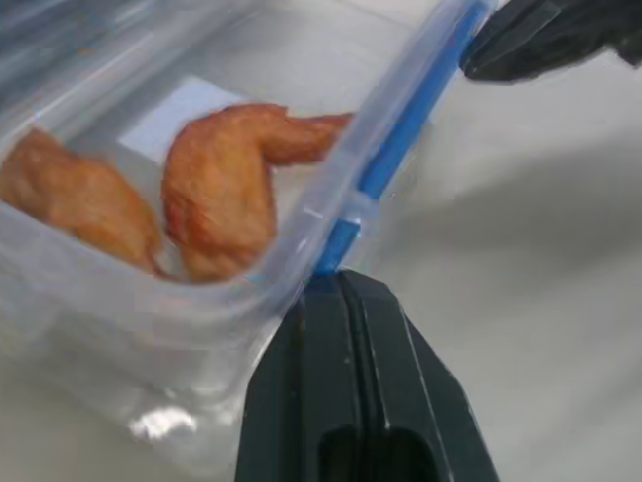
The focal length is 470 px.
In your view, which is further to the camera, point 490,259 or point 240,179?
point 490,259

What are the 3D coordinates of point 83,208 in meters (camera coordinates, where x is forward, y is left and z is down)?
(0.136, 0.071, -0.010)

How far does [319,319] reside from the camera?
71mm

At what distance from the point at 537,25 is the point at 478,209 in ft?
0.269

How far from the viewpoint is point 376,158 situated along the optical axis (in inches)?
4.36

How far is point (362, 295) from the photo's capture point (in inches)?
2.98

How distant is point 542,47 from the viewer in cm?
15.2

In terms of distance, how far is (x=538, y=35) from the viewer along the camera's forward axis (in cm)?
15.0

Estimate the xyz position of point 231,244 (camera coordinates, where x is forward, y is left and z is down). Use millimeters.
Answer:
(133, 26, 1)

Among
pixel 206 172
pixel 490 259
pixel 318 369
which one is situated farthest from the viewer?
pixel 490 259

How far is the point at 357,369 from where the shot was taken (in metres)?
0.063

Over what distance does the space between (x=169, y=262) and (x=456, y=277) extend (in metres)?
0.111

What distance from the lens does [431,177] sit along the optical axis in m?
0.219

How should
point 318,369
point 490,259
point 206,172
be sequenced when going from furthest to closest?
point 490,259 > point 206,172 > point 318,369

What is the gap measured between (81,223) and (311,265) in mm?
84

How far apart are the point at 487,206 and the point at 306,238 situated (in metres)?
0.147

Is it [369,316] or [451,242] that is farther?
[451,242]

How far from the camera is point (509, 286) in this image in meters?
0.188

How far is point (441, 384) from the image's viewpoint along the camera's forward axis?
0.204 feet

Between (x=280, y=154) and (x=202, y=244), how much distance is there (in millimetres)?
44

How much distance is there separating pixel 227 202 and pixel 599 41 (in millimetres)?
127

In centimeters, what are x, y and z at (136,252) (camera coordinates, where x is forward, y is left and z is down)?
(13.2, 5.3, 0.3)

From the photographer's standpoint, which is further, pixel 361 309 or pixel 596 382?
pixel 596 382
